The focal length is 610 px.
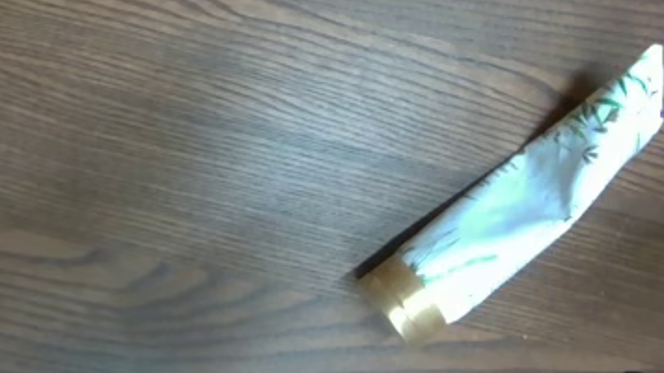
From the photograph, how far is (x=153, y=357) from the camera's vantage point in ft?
1.119

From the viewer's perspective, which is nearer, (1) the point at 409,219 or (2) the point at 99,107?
(2) the point at 99,107

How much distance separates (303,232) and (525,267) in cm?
13.8

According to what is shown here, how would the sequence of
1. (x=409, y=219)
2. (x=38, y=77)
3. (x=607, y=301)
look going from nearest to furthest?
1. (x=38, y=77)
2. (x=409, y=219)
3. (x=607, y=301)

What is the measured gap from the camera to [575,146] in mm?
350

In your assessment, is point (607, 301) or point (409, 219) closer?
point (409, 219)

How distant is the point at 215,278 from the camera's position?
13.62 inches

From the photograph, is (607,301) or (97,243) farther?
(607,301)

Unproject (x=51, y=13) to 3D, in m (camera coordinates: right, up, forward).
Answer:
(-0.157, 0.096, 0.324)

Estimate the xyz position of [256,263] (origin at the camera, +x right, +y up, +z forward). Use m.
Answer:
(-0.045, -0.045, 0.350)

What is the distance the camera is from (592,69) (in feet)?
1.257

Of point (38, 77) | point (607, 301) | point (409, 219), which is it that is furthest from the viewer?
point (607, 301)

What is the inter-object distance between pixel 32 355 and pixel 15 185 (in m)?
0.097

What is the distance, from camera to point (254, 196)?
1.142 feet

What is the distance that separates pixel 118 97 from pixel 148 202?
61mm

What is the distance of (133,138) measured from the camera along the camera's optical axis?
1.098 feet

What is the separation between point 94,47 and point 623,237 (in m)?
0.337

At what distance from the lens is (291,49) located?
349 millimetres

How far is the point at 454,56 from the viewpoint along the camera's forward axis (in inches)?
14.45

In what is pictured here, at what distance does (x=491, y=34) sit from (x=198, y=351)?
0.255 meters

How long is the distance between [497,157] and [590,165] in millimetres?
51

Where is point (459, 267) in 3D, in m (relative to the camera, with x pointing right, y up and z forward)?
(0.067, -0.043, 0.329)

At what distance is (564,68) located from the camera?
38.0 centimetres
